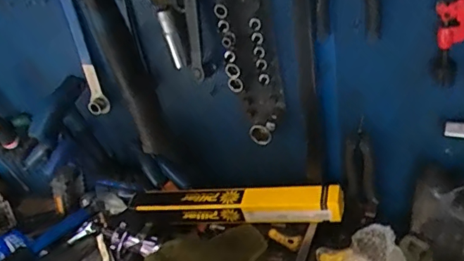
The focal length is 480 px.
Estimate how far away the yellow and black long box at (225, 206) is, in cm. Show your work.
Opposite edges: (133, 210), (343, 202)
Actual size ≈ 34.3 cm
Apparent size = √((343 - 133)² + (210 - 202)²) = 210 px
Depth = focal length · actual size / apparent size = 480 · 34.3 / 210 = 78.4 cm
